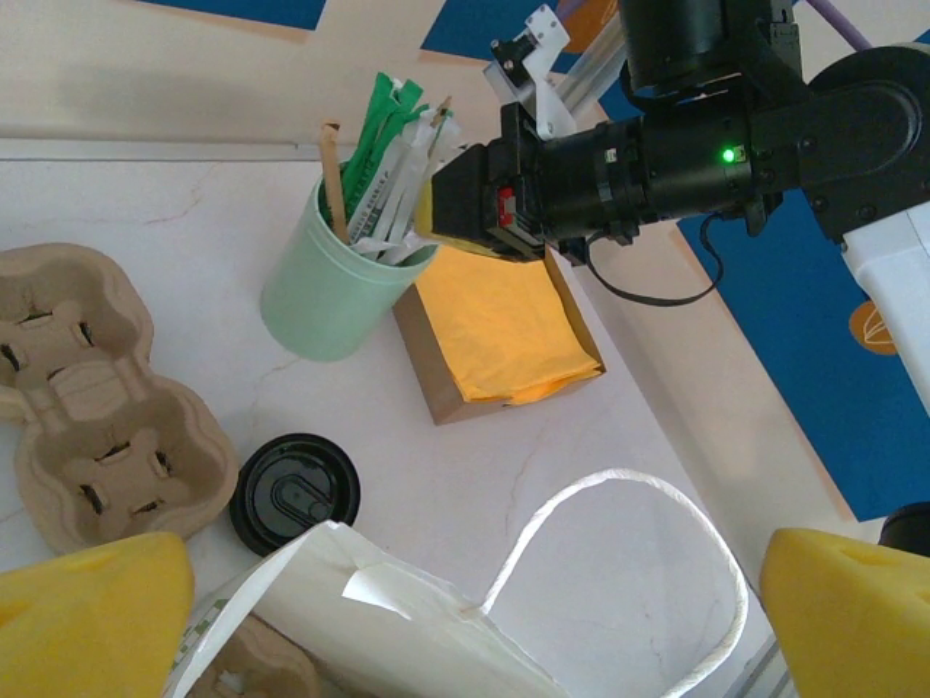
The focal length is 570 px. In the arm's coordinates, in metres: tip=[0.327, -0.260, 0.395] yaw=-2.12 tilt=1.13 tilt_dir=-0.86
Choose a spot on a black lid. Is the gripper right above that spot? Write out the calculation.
Black lid: pixel (298, 483)
Where the gripper would land: (167, 686)
Offset right in the picture: about 0.054 m
Offset up in the picture: about 0.134 m
Picture right, in the arm's axes = (cos(yaw), sin(yaw)) = (cos(-2.12), sin(-2.12)) = (-0.522, -0.853)
Picture up, in the arm's axes = (-sin(yaw), cos(yaw)) = (0.853, -0.522)
Move = offset right * picture right + offset up * picture up = 0.054 * (-0.522, -0.853) + 0.134 * (0.853, -0.522) = (0.086, -0.116) m
Goal = tip + move = (0.327, -0.260) + (0.086, -0.116) = (0.413, -0.376) m
Length of the move = sqrt(0.086^2 + (-0.116)^2) = 0.144 m
Lined up (within 0.02 m)? 0.144 >= 0.02, so no
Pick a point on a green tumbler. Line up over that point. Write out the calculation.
Green tumbler: pixel (327, 294)
Where the gripper would land: (167, 686)
Offset right in the picture: about 0.036 m
Offset up in the picture: about 0.260 m
Picture right, in the arm's axes = (cos(yaw), sin(yaw)) = (cos(-2.12), sin(-2.12)) = (-0.522, -0.853)
Picture up, in the arm's axes = (-sin(yaw), cos(yaw)) = (0.853, -0.522)
Move = offset right * picture right + offset up * picture up = 0.036 * (-0.522, -0.853) + 0.260 * (0.853, -0.522) = (0.203, -0.166) m
Goal = tip + move = (0.327, -0.260) + (0.203, -0.166) = (0.530, -0.426) m
Length of the move = sqrt(0.203^2 + (-0.166)^2) = 0.262 m
Lined up already (within 0.02 m)? 0.262 >= 0.02, so no
